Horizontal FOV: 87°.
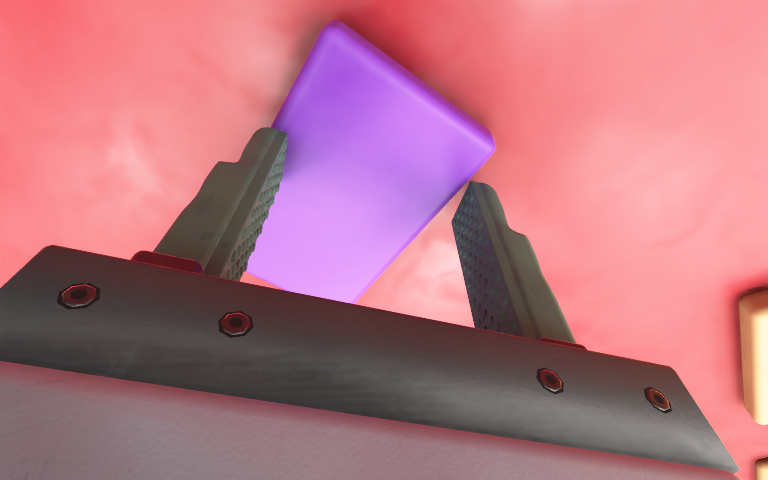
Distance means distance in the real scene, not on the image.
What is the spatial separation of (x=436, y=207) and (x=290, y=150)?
0.190ft

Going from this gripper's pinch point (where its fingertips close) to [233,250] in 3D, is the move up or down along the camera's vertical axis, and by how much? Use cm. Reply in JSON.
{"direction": "down", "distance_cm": 2.5}

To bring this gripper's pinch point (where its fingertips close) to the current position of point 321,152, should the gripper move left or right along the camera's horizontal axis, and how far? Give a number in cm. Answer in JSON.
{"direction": "left", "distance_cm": 1.9}

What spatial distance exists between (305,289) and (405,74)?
0.103 metres

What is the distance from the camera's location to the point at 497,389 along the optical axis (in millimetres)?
62

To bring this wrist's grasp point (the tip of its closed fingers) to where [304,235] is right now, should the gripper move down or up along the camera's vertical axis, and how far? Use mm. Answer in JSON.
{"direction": "down", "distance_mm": 20}

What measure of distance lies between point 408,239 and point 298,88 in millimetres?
71

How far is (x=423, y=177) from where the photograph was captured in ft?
0.485

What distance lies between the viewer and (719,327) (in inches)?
8.35

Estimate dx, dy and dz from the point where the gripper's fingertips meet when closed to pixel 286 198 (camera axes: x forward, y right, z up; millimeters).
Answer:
(5, -34, -6)

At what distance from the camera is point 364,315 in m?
0.066

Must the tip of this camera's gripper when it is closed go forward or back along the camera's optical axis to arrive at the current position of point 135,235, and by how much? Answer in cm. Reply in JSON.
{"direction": "forward", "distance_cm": 3.8}

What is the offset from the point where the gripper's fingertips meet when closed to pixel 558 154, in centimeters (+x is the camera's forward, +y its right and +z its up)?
(0.6, 7.0, 1.1)

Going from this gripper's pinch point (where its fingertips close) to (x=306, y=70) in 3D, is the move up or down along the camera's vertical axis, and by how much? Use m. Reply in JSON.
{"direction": "up", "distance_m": 0.031}

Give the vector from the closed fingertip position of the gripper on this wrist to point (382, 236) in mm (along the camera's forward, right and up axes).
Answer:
(14, 2, -21)

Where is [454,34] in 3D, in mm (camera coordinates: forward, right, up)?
(133, 23, 67)

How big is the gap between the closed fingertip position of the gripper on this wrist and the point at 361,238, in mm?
27

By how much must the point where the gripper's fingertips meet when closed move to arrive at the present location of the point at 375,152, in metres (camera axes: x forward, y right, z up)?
(-0.008, 0.000, 0.009)

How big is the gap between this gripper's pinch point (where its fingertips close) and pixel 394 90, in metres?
0.034

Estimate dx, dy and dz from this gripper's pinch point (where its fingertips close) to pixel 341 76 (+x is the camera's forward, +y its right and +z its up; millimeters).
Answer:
(-24, -10, 29)
